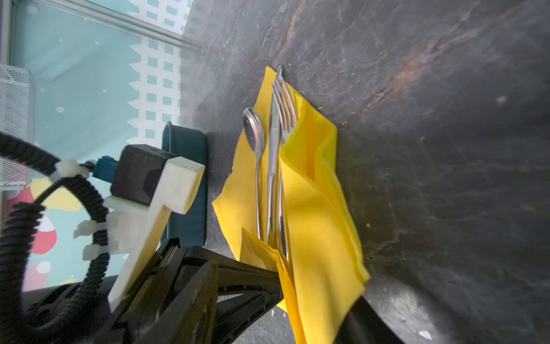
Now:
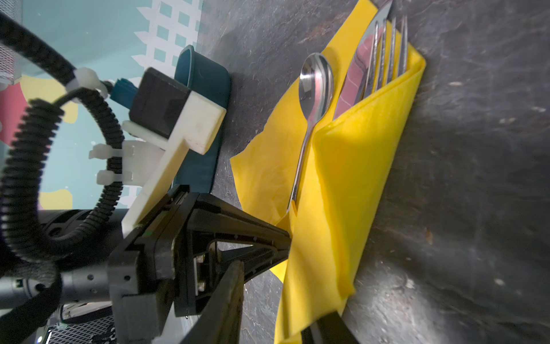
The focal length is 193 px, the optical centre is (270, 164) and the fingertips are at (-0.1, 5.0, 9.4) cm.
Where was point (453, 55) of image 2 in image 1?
[315, 92]
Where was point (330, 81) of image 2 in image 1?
[260, 125]
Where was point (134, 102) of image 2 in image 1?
[114, 178]
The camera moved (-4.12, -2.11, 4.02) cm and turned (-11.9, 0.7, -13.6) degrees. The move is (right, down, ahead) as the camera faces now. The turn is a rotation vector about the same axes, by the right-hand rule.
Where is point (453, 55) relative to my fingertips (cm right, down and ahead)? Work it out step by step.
Same point in image 1: (315, 92)
Lens distortion: small
With the camera's turn undone = (315, 92) rotated by (11.9, -0.7, 13.6) degrees = (339, 57)
Parallax in x = 339 - 453 = -114 px
Pixels from centre = 339 - 270 = 69 px
Depth = (focal length × move right - pixels from centre × move ahead) / parallax = (193 × (-4.12) - 69 × 4.02) / (-114) = (-795.16 - 277.38) / (-114) = -1072.54 / (-114) = 9.4 cm
Right of the camera ≈ 9.0 cm
Down from the camera ≈ -5.0 cm
Offset = (right, down, depth) - fingertips = (9.0, -5.0, 9.4) - (-0.1, 5.0, 9.4) = (9.1, -10.0, 0.0) cm
Between the fingers? no
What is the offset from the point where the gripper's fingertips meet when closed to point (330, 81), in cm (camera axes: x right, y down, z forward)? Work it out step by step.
Same point in image 1: (260, 125)
Lens distortion: small
With the camera's turn undone = (260, 125) rotated by (11.9, -0.7, 13.6) degrees = (272, 79)
Parallax in x = 272 - 330 = -58 px
Pixels from centre = 272 - 270 = 2 px
Depth = (focal length × move right - pixels from centre × move ahead) / parallax = (193 × (-4.12) - 2 × 4.02) / (-58) = (-795.16 - 8.04) / (-58) = -803.2 / (-58) = 13.8 cm
Right of the camera ≈ 4.3 cm
Down from the camera ≈ -5.6 cm
Offset = (right, down, depth) - fingertips = (4.3, -5.6, 13.8) - (-0.1, 5.0, 9.4) = (4.4, -10.6, 4.4) cm
Between the fingers? no
